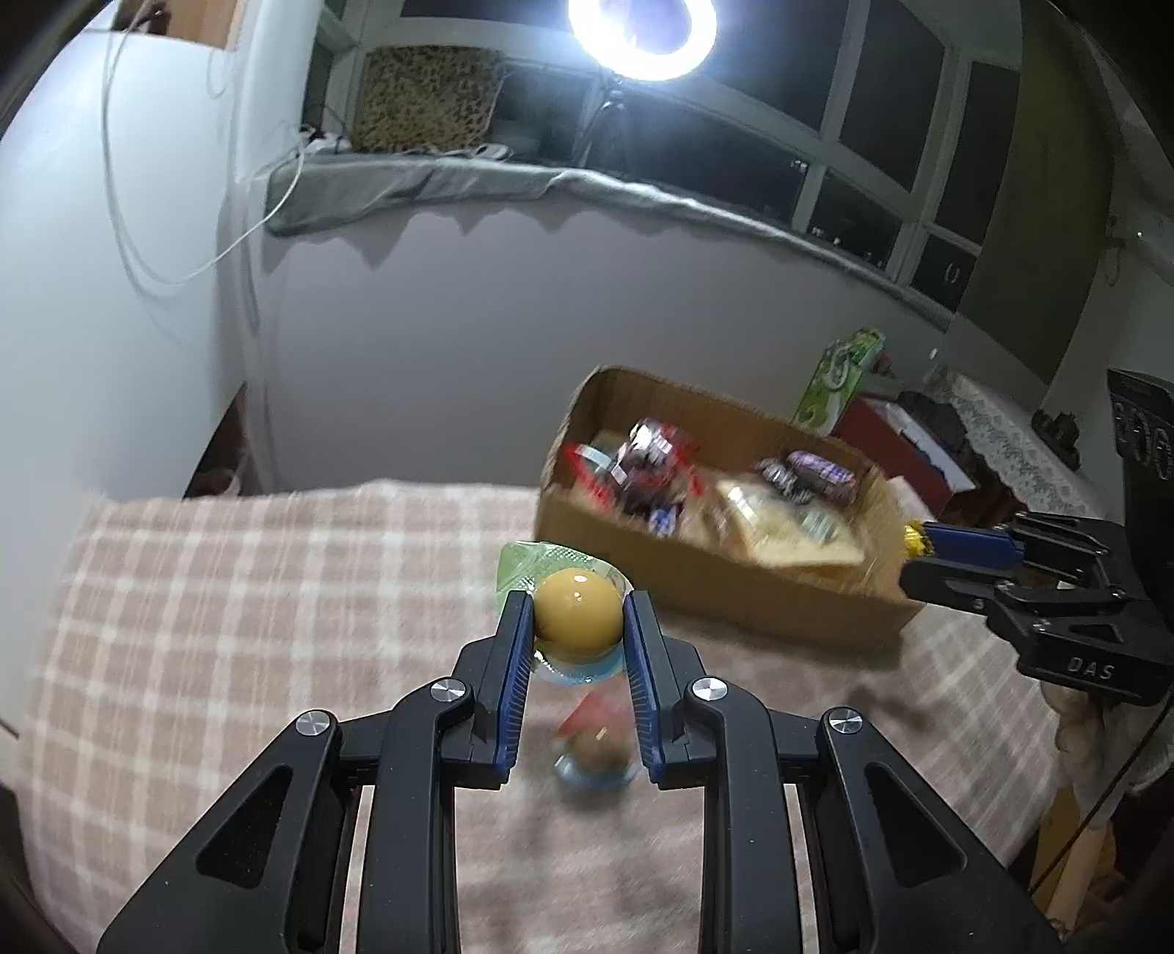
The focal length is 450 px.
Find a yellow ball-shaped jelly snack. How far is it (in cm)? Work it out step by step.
Position in the image: (577, 604)
Edges: (575, 568), (582, 661)
Apparent size = √((582 − 575)² + (661 − 568)²) = 93 px
Real size ≈ 2.6 cm
Depth = focal length × real size ÷ apparent size = 450 × 2.6 ÷ 93 = 12.6 cm
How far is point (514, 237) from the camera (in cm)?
56.2
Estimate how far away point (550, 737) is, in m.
0.192
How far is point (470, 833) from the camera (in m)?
0.148
